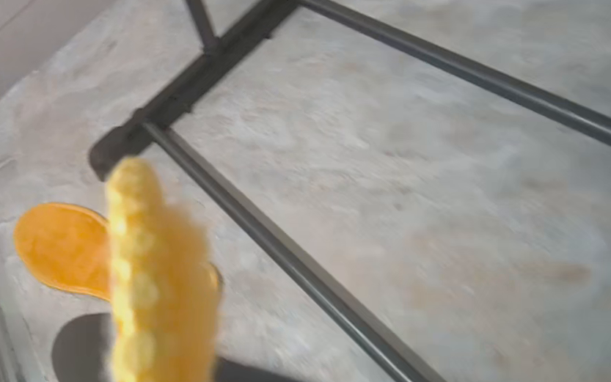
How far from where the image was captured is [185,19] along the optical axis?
1.916 ft

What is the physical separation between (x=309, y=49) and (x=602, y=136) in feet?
0.770

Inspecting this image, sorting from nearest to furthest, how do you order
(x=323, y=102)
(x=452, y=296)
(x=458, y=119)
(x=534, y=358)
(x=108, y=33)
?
(x=534, y=358), (x=452, y=296), (x=458, y=119), (x=323, y=102), (x=108, y=33)

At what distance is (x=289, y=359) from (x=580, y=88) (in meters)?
0.265

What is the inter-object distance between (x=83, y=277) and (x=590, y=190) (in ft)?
1.203

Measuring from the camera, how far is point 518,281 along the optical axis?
34.8cm

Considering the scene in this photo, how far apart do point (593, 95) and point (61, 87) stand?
516mm

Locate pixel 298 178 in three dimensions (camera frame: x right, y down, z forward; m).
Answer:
(-0.009, -0.008, 0.423)

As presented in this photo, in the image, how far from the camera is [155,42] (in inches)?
22.73

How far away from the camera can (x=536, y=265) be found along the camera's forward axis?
35.3 centimetres

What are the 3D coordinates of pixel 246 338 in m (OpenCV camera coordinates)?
(-0.043, 0.100, 0.355)

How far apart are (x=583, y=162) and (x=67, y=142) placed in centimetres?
45.3

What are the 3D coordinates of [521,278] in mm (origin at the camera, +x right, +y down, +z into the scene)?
(121, 51, 350)

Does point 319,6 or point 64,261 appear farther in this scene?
point 319,6

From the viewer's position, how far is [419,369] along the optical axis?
1.071 feet

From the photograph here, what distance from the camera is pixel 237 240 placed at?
40.1cm

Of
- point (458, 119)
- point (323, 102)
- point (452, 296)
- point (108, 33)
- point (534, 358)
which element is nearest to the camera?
point (534, 358)

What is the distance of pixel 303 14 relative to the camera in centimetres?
53.6

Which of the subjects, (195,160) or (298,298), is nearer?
(298,298)

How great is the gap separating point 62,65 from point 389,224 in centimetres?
46.4

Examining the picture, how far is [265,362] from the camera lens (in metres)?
0.343

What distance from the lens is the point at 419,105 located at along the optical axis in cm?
44.0
